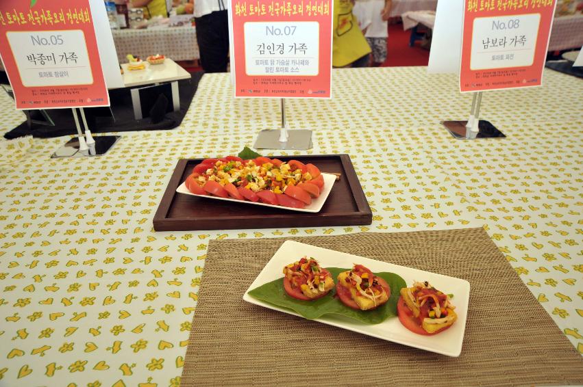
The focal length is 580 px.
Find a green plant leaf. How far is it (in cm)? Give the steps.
Location: (332, 301)
Opposite edges: (249, 293), (397, 301)
Size in pixels = √((397 − 249)² + (301 − 293)²) = 148 px
True size ≈ 19.4 cm
Depth = focal length × true size / size in pixels = 580 × 19.4 / 148 = 76.0 cm
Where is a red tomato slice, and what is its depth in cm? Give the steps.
Location: (412, 319)
Opposite edges: (397, 307), (432, 335)
Size in pixels = √((432 − 397)² + (335 − 307)²) = 45 px
True size ≈ 5.7 cm
Depth = focal length × true size / size in pixels = 580 × 5.7 / 45 = 73.5 cm
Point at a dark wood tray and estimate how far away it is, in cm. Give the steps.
Location: (260, 216)
Opposite edges: (155, 214), (365, 197)
Size in pixels = √((365 − 155)² + (214 − 197)²) = 211 px
True size ≈ 35.6 cm
Depth = focal length × true size / size in pixels = 580 × 35.6 / 211 = 97.9 cm
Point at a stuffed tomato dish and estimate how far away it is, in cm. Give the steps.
Location: (257, 180)
Opposite edges: (188, 176), (323, 184)
Size in pixels = √((323 − 188)² + (184 − 176)²) = 135 px
True size ≈ 23.0 cm
Depth = focal length × true size / size in pixels = 580 × 23.0 / 135 = 98.8 cm
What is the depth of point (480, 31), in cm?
118.8
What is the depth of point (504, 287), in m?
0.825
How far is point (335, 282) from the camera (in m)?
0.792
